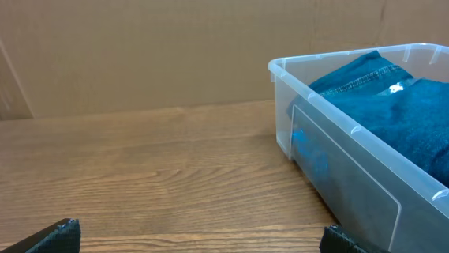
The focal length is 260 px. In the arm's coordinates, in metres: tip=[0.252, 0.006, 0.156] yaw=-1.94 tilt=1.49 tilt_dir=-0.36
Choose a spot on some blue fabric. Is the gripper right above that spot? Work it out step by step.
Blue fabric: at (404, 111)
Spot straight below the gripper: below the image
Gap right in the image ≈ 0.225 m
Gap up in the image ≈ 0.203 m
Image right, in the arm's axes = (cos(yaw), sin(yaw)) = (cos(-1.94), sin(-1.94)) = (-0.361, -0.933)
Image up, in the arm's axes = (-sin(yaw), cos(yaw)) = (0.933, -0.361)
Move = gap right · image right + gap up · image up = 0.225 · (-0.361, -0.933) + 0.203 · (0.933, -0.361) = (0.108, -0.283) m
New position = tip + move = (0.252, 0.006) + (0.108, -0.283) = (0.360, -0.277) m
Length of the move = √(0.108² + (-0.283)²) = 0.303 m
Lined up (within 0.02 m)? 0.303 ≥ 0.02, so no
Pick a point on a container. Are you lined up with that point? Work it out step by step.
Container: at (390, 204)
Spot straight below the gripper: below the image
Gap right in the image ≈ 0.139 m
Gap up in the image ≈ 0.078 m
Image right, in the arm's axes = (cos(yaw), sin(yaw)) = (cos(-1.94), sin(-1.94)) = (-0.361, -0.933)
Image up, in the arm's axes = (-sin(yaw), cos(yaw)) = (0.933, -0.361)
Move = gap right · image right + gap up · image up = 0.139 · (-0.361, -0.933) + 0.078 · (0.933, -0.361) = (0.023, -0.158) m
New position = tip + move = (0.252, 0.006) + (0.023, -0.158) = (0.275, -0.152) m
Length of the move = √(0.023² + (-0.158)²) = 0.160 m
Lined up (within 0.02 m)? 0.160 ≥ 0.02, so no
